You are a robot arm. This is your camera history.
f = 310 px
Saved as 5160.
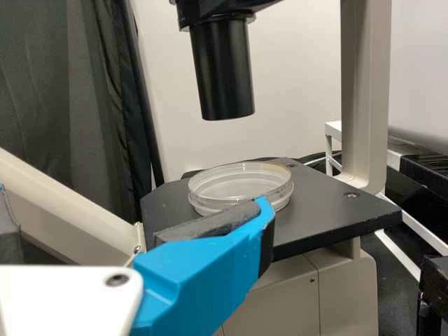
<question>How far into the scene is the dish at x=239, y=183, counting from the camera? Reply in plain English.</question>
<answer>Depth: 288 mm.</answer>
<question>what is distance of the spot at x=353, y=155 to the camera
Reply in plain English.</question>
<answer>About 320 mm.</answer>
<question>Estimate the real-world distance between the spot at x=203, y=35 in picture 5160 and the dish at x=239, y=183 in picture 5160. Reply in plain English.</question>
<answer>The distance is about 130 mm.</answer>
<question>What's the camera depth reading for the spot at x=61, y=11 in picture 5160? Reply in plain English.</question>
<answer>781 mm.</answer>
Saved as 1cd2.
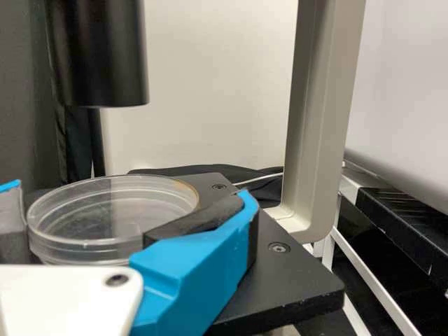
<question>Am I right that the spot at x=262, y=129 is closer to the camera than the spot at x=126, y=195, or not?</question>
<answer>No.</answer>
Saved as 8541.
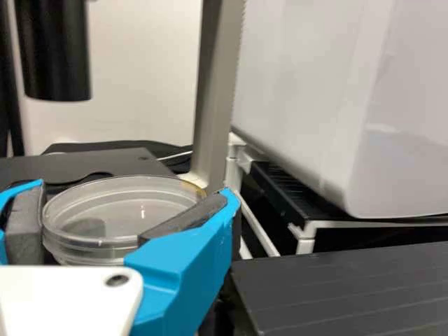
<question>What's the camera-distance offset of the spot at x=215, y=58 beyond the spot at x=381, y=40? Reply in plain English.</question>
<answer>Close to 48 mm.</answer>
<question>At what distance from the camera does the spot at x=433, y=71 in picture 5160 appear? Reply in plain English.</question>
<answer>I'd estimate 335 mm.</answer>
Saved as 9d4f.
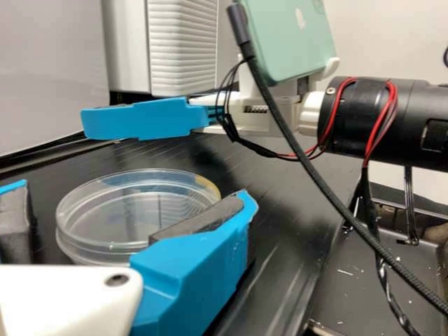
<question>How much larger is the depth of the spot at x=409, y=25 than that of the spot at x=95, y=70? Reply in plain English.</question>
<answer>by 281 mm</answer>
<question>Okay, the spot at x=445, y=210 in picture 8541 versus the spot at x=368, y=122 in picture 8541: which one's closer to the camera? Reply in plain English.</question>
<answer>The nearer one is the spot at x=368, y=122 in picture 8541.</answer>
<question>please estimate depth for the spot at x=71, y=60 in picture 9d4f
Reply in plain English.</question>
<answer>It's about 351 mm away.</answer>
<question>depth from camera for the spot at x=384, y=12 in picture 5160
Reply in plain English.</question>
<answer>About 259 mm from the camera.</answer>
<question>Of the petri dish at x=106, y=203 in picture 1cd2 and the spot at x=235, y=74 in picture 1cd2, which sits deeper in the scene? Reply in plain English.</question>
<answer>The more distant is the spot at x=235, y=74 in picture 1cd2.</answer>
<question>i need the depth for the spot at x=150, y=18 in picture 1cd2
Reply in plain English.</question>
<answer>Looks like 869 mm.</answer>
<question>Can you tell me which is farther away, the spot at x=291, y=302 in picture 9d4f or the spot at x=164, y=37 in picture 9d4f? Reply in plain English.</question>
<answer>I think the spot at x=164, y=37 in picture 9d4f.</answer>
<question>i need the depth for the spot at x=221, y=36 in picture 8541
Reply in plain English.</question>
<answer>271 mm from the camera.</answer>
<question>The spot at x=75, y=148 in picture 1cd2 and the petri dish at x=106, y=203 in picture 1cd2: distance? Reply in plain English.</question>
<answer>Roughly 787 mm in a straight line.</answer>
